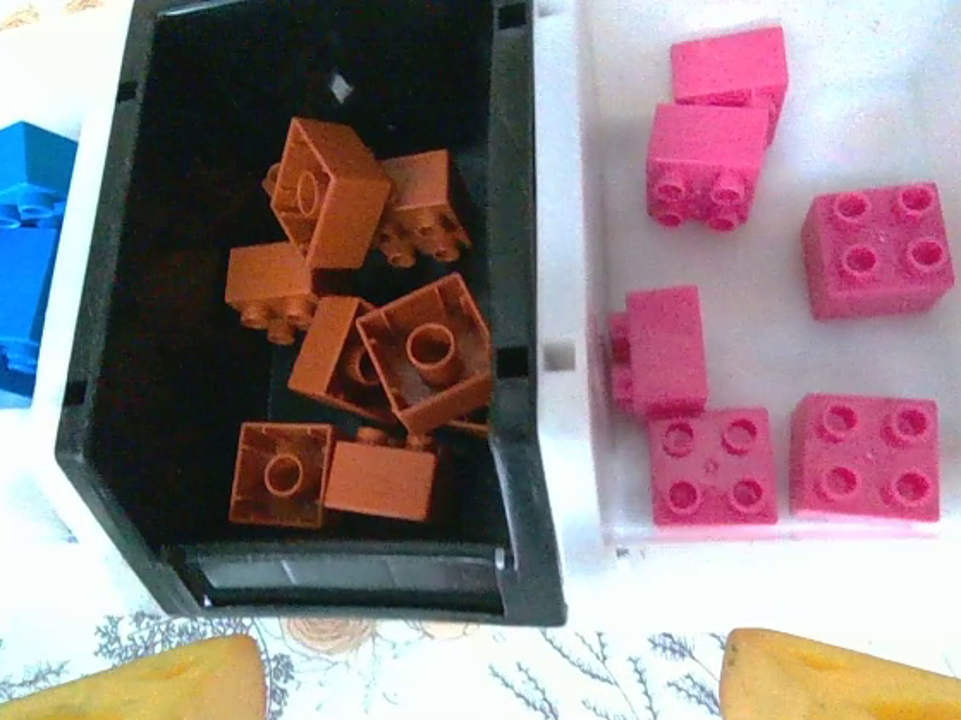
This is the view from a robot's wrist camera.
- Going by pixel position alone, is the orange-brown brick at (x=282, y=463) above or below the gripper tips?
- In the picture, the orange-brown brick at (x=282, y=463) is above the gripper tips.
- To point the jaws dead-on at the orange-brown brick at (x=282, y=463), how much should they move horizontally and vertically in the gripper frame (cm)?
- Go 6.3 cm left and 3.2 cm down.
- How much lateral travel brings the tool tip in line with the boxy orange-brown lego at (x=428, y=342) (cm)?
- Approximately 1.6 cm left.
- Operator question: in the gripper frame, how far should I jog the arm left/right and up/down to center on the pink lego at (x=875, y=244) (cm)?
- It's 10.6 cm right and 3.6 cm up.
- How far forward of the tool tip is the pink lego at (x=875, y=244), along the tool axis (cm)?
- About 11.3 cm, forward only.
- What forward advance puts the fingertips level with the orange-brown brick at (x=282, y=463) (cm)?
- 11.5 cm along the approach axis.
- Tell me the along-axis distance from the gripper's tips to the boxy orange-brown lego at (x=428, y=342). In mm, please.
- About 105 mm.
